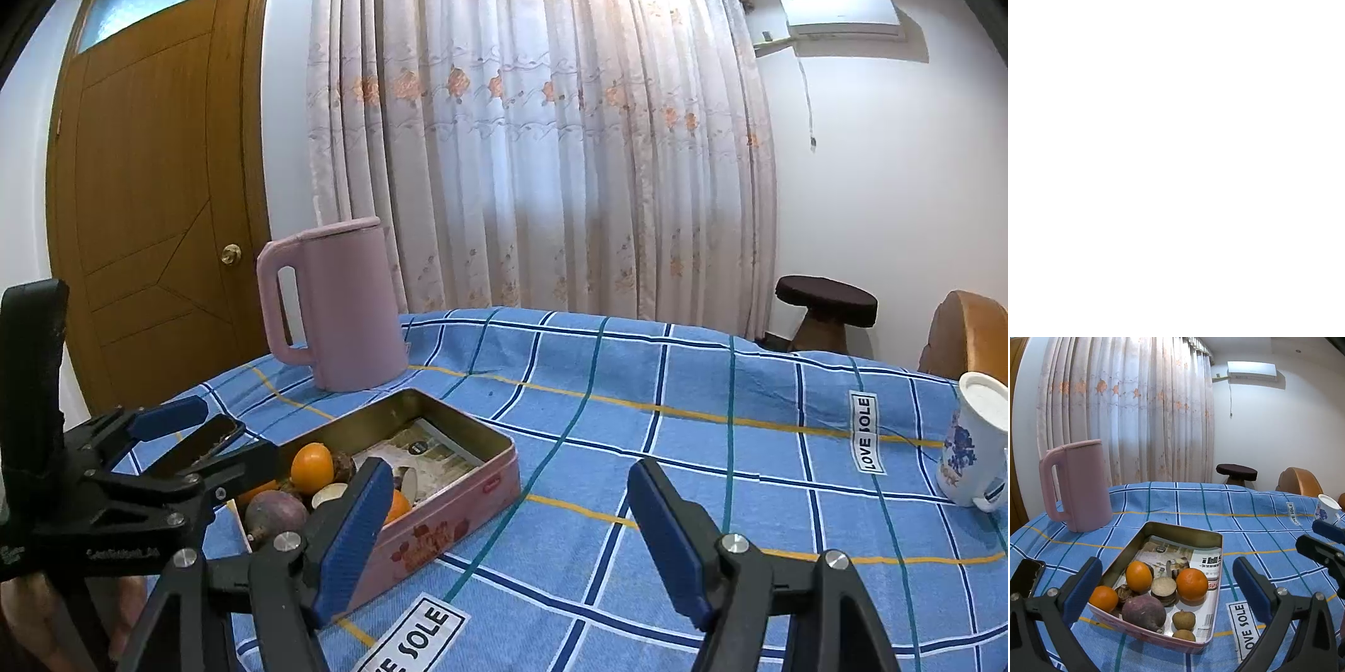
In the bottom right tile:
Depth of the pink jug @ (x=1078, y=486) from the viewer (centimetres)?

29.6 centimetres from the camera.

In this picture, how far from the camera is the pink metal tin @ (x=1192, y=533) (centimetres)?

Looks like 28.7 centimetres.

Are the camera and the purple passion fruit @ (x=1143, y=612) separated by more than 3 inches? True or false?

true

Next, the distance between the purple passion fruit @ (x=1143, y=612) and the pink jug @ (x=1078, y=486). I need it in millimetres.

Around 289 millimetres.

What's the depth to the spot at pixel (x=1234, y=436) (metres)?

2.291 metres.

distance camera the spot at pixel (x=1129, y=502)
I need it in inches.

I'd say 17.6 inches.

